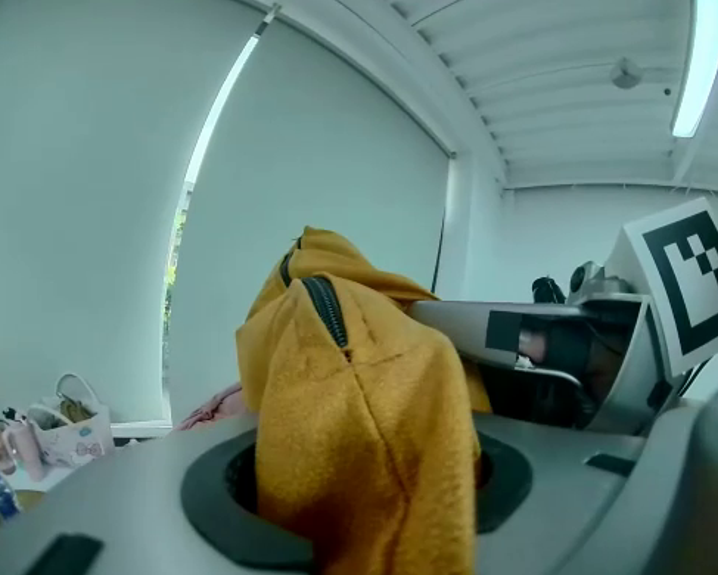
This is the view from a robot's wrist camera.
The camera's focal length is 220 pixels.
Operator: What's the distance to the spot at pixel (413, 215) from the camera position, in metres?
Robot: ~1.447 m
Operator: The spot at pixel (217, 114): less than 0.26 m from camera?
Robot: no
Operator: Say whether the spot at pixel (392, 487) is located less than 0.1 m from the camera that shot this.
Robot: yes
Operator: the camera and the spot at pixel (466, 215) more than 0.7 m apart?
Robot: yes
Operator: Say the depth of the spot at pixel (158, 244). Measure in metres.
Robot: ~0.595 m
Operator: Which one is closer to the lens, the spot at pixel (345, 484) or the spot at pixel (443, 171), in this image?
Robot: the spot at pixel (345, 484)
